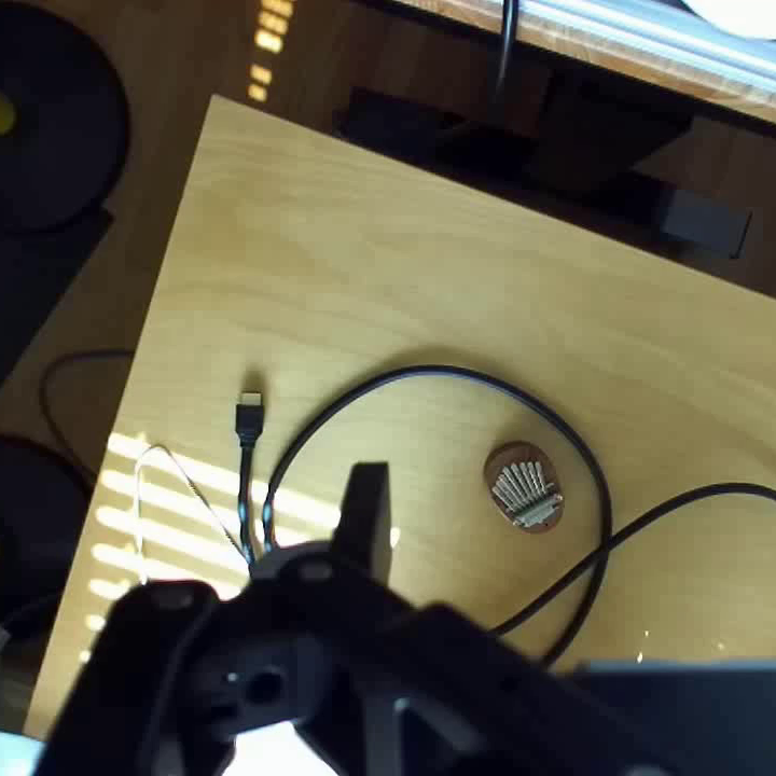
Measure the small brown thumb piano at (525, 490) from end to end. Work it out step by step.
Real size ≈ 6.8 cm
Opposite edges: (509, 442), (539, 532)
Size in pixels = √((539 - 509)² + (532 - 442)²) = 95 px
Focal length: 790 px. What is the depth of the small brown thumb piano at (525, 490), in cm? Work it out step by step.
Distance from the camera = focal length · real size / size in pixels = 790 · 6.8 / 95 = 56.5 cm
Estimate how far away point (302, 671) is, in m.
0.11
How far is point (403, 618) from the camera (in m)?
0.10
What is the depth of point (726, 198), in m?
1.32
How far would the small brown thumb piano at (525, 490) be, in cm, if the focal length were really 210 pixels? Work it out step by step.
Distance from the camera = focal length · real size / size in pixels = 210 · 6.8 / 95 = 15.0 cm
